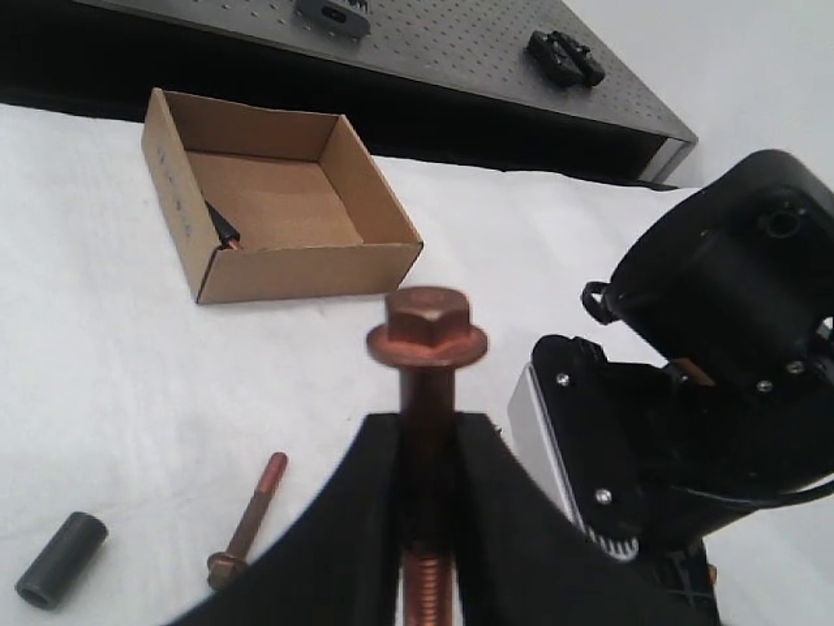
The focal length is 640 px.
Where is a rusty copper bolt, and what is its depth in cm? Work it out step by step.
Position in the image: (227, 566)
Edge pixels: (212, 587), (285, 469)
Apparent size = √((285 - 212)² + (587 - 469)²) = 139 px
Real size ≈ 6.7 cm
Distance = focal length × real size / apparent size = 640 × 6.7 / 139 = 30.8 cm
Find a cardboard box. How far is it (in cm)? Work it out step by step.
Position in the image: (326, 228)
Edge pixels: (160, 197), (386, 183)
Apparent size = √((386 - 160)² + (197 - 183)²) = 226 px
Real size ≈ 15.6 cm
Distance = focal length × real size / apparent size = 640 × 15.6 / 226 = 44.2 cm
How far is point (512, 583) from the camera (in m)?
0.067
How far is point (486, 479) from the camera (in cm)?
9.0
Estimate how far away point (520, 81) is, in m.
0.745
